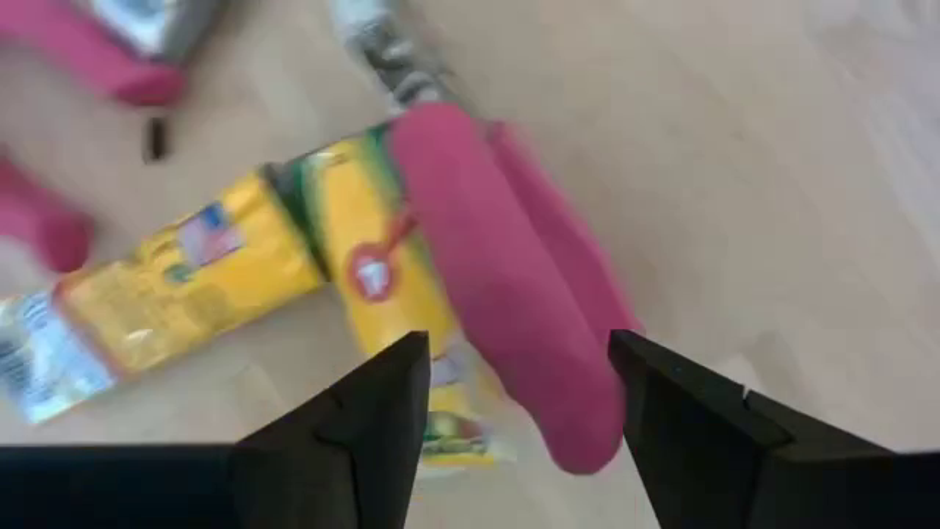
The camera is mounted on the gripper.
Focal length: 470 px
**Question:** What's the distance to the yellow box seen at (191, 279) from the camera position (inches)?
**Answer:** 4.9

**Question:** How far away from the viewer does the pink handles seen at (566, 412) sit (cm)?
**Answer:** 9.1

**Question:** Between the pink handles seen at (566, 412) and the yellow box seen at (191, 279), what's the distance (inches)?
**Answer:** 4.0

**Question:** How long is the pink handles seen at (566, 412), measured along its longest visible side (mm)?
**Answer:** 78

